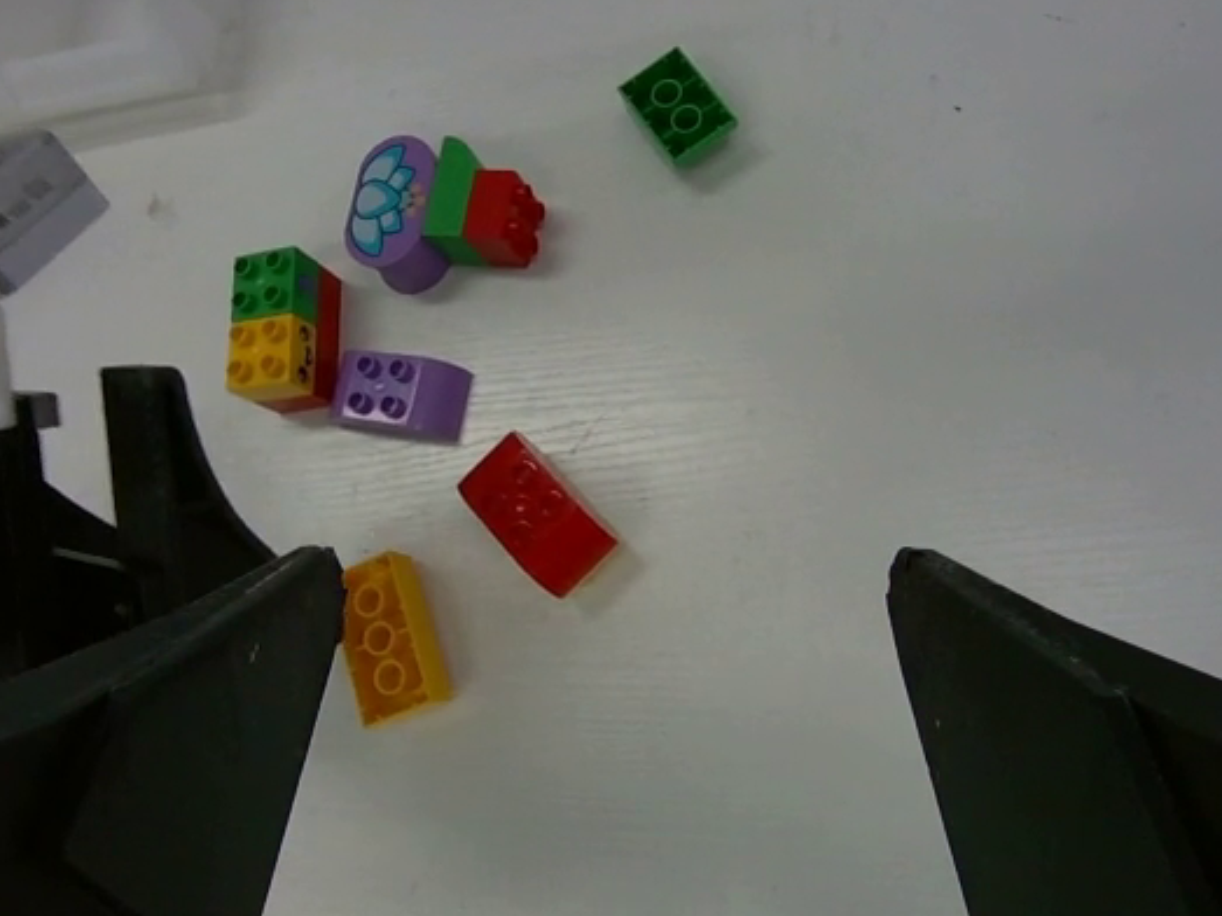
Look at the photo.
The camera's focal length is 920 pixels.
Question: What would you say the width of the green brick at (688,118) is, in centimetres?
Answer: I'd put it at 3.1 cm.

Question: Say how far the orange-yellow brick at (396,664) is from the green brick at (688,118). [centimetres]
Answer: approx 25.6 cm

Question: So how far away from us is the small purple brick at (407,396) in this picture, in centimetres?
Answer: That's 39.0 cm.

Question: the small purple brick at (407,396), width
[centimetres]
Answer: 3.3 cm or so.

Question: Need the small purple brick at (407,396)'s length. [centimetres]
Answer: Probably 5.7 cm.

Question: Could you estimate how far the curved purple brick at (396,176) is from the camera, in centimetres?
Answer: 40.2 cm.

